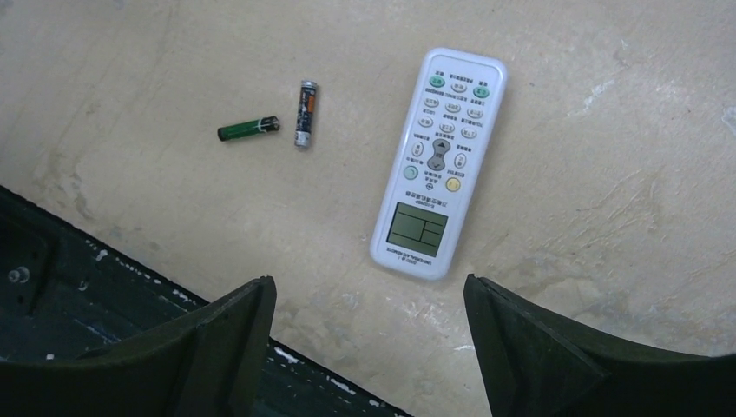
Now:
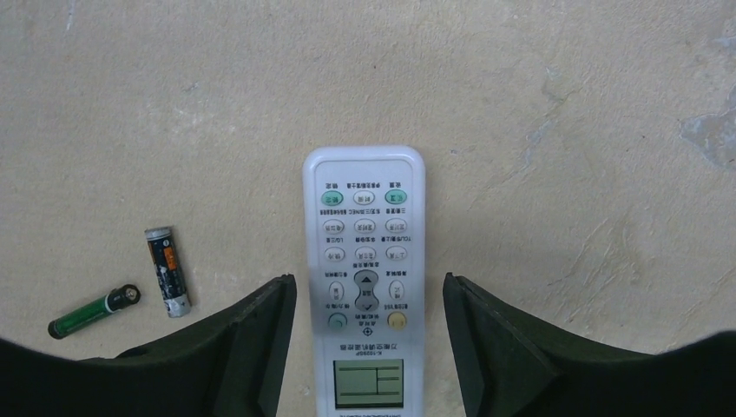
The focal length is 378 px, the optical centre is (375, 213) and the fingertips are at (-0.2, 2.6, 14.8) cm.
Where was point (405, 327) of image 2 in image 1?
[457, 192]
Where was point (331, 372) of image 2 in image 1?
[393, 210]
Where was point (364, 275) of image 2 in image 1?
[441, 142]
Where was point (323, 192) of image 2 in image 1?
[432, 75]
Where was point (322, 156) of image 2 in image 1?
[439, 52]
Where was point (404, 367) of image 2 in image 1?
[447, 223]
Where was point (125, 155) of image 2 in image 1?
[306, 31]
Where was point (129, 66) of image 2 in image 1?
out of view
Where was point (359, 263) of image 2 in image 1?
[440, 133]
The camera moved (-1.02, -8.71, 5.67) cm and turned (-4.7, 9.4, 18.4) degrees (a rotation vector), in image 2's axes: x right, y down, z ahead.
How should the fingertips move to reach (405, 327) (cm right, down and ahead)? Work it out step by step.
In image 1: (457, 192)
Lens distortion: small
Corrected for the turn = (457, 192) rotated by (4.7, -9.4, -18.4) degrees = (380, 147)
Shift in y = 147 - 327 = -180 px
Pixels from centre = 147 - 213 = -66 px
Depth = (focal length · move down - pixels from centre · move ahead) / shift = (378 · (-8.71) - (-66) · 5.67) / (-180) = (-3292.38 - (-374.22)) / (-180) = -2918.16 / (-180) = 16.2 cm
Right of the camera = (x - centre x) · depth / focal length = (405 - 375) · 16.2 / 378 = 1.3 cm
Down from the camera = (y - centre y) · depth / focal length = (327 - 213) · 16.2 / 378 = 4.9 cm
Offset = (right, down, depth) - fingertips = (1.3, 4.9, 16.2) - (-0.2, 2.6, 14.8) = (1.5, 2.3, 1.4) cm
Would closing now pinch that exact spot? no
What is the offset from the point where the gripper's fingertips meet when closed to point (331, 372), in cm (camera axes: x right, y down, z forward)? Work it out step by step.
In image 1: (393, 210)
Lens distortion: small
Corrected for the turn = (393, 210) rotated by (4.7, -9.4, -18.4) degrees = (325, 184)
Shift in y = 184 - 372 = -188 px
Pixels from centre = 184 - 213 = -29 px
Depth = (focal length · move down - pixels from centre · move ahead) / shift = (378 · (-8.71) - (-29) · 5.67) / (-188) = (-3292.38 - (-164.43)) / (-188) = -3127.95 / (-188) = 16.6 cm
Right of the camera = (x - centre x) · depth / focal length = (331 - 375) · 16.6 / 378 = -1.9 cm
Down from the camera = (y - centre y) · depth / focal length = (372 - 213) · 16.6 / 378 = 7.0 cm
Offset = (right, down, depth) - fingertips = (-1.9, 7.0, 16.6) - (-0.2, 2.6, 14.8) = (-1.7, 4.4, 1.8) cm
Would closing now pinch that exact spot? no
